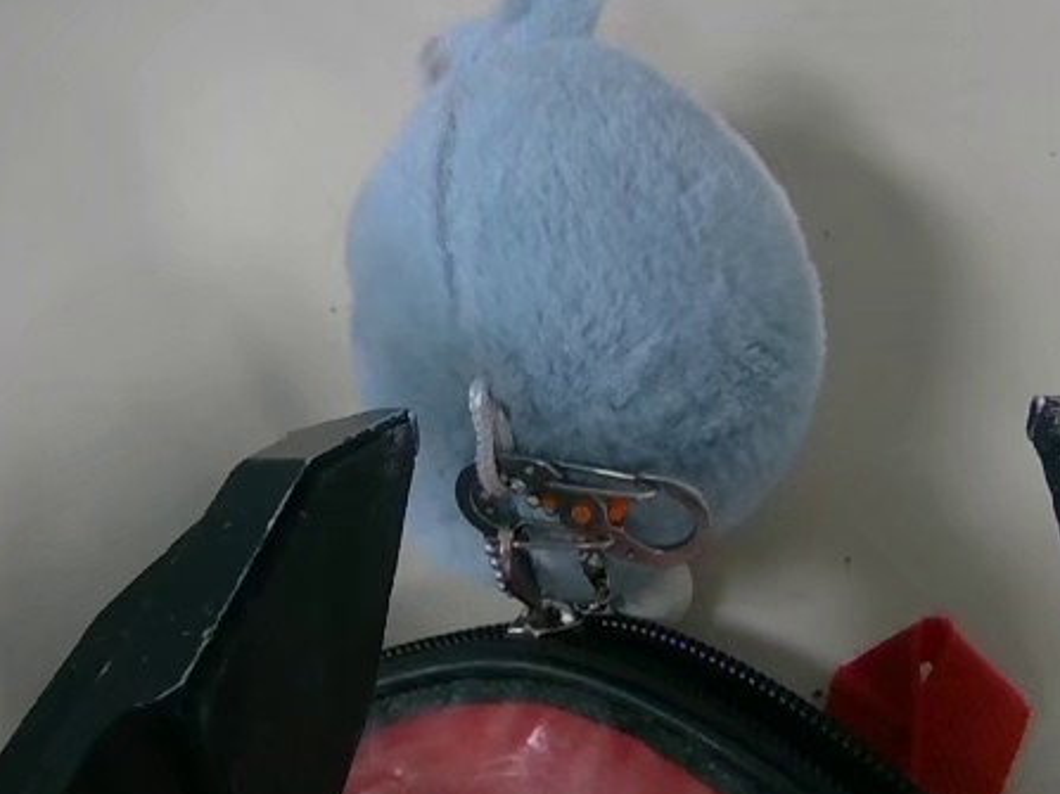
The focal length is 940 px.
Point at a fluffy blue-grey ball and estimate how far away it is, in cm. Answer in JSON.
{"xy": [579, 325], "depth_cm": 11.1}
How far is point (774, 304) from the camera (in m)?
0.118
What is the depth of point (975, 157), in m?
0.168
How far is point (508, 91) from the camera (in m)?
0.123
